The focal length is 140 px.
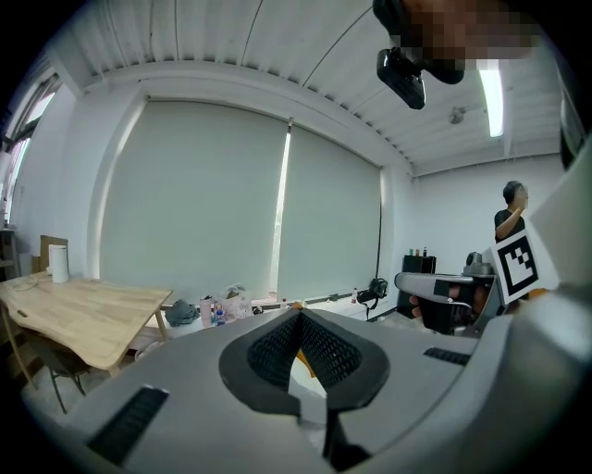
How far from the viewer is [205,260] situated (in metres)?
1.09

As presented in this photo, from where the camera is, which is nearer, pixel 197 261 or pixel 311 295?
pixel 197 261

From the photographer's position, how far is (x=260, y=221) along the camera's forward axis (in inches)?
51.06

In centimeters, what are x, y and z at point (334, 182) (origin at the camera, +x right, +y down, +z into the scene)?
(46.2, -70.6, 163.7)

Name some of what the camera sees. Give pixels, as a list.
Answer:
- person [508, 215]

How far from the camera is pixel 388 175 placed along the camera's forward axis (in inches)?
77.46

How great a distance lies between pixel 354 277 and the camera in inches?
72.43

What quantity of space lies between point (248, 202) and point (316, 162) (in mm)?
932

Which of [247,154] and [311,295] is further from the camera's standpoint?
[311,295]

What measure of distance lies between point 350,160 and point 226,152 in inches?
62.57

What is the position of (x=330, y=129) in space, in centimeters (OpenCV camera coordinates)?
(42.4, -140.4, 148.0)

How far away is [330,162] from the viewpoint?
5.280ft

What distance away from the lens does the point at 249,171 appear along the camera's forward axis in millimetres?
1224

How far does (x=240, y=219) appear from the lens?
3.983 ft

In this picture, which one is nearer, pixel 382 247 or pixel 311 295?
pixel 311 295

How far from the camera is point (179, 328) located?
80.2 centimetres

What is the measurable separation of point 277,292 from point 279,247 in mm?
454

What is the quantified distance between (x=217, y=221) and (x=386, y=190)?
7.986 ft
